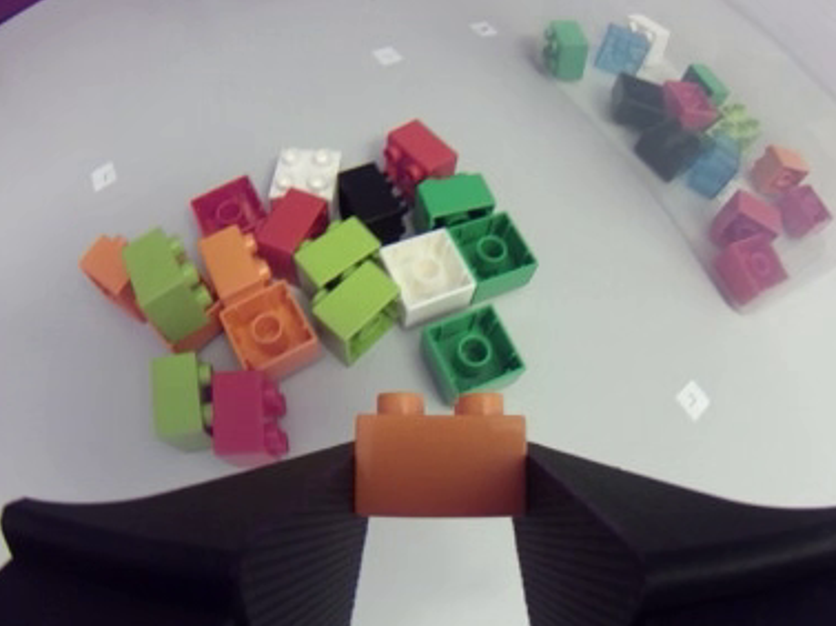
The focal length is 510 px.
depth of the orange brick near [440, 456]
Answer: ~8.8 cm.
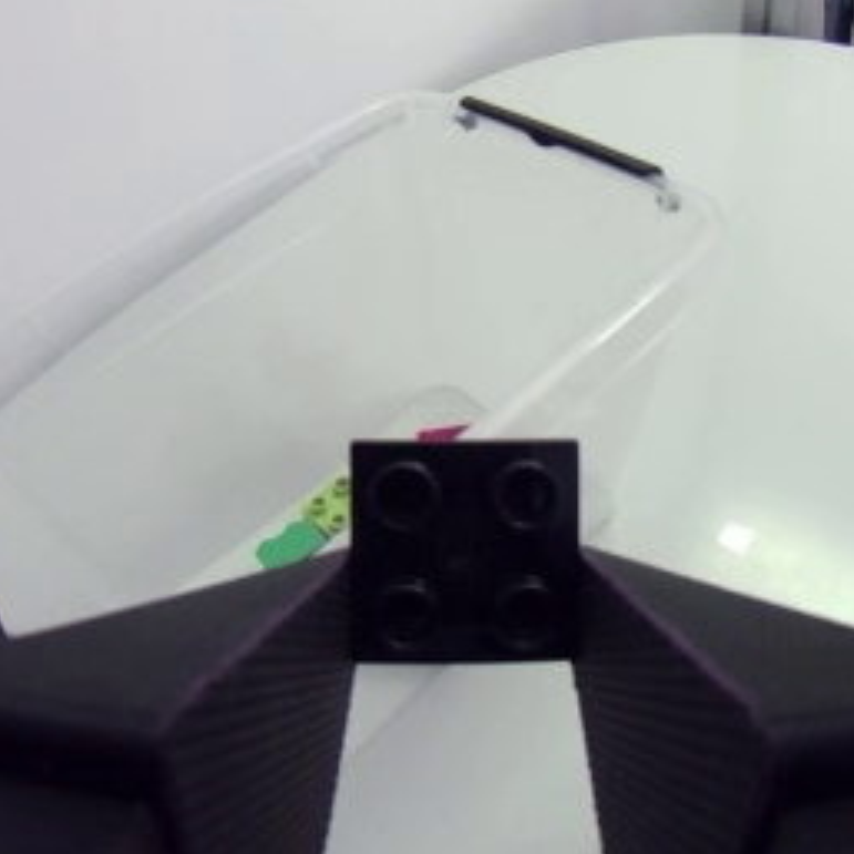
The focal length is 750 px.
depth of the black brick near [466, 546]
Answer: ~9.7 cm.
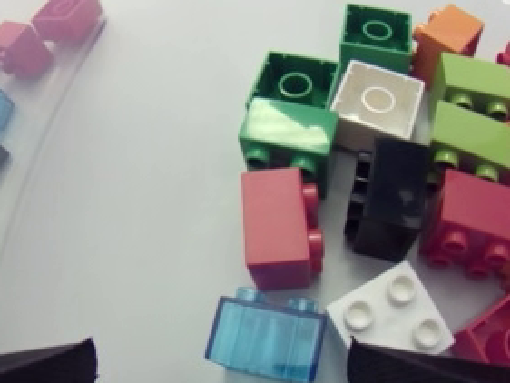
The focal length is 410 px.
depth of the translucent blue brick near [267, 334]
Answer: ~11.2 cm.
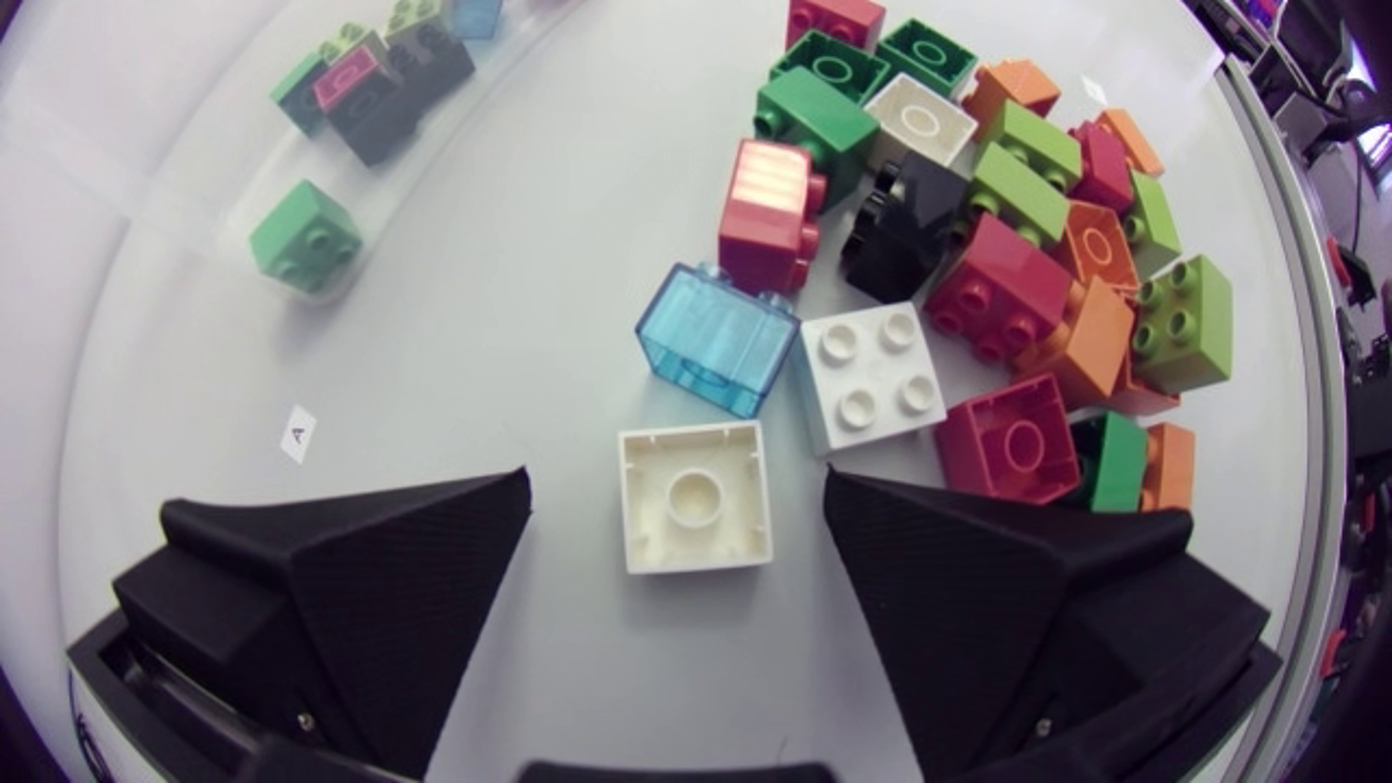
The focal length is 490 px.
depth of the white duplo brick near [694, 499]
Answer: ~10.5 cm.
